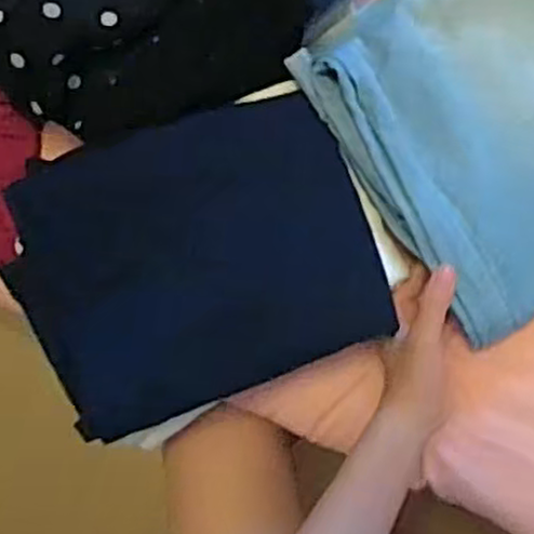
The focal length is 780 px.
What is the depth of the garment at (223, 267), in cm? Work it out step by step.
Edge pixels: (29, 326), (357, 192)
Actual span ≈ 23.4 cm
Span in the image = √((357 - 29)² + (326 - 192)²) = 354 px
Distance from the camera = focal length × actual span / span in the image = 780 × 23.4 / 354 = 51.6 cm
